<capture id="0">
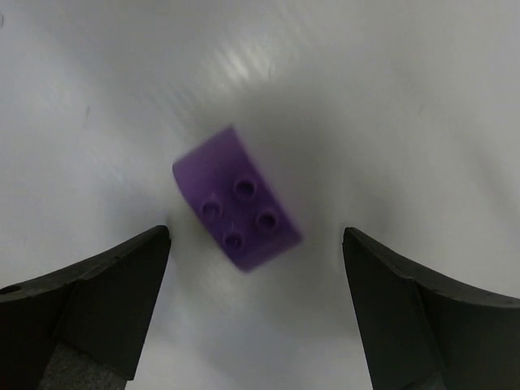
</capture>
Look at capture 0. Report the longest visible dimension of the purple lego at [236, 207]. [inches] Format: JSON {"result_in": 2.3}
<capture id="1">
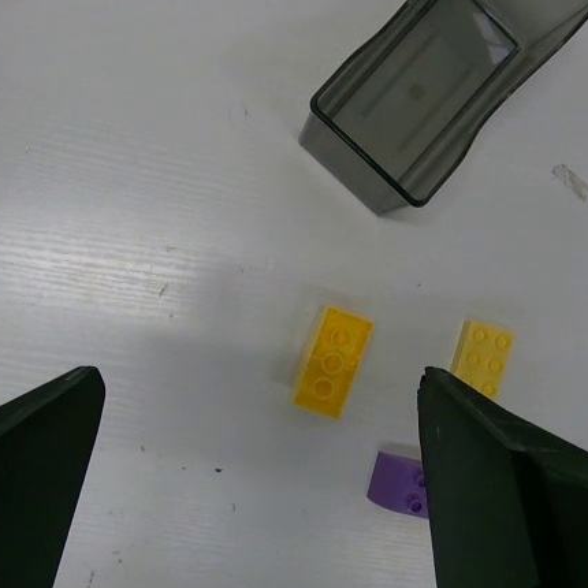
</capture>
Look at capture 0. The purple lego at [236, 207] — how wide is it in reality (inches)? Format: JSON {"result_in": 1.2}
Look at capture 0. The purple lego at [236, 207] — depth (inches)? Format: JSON {"result_in": 5.1}
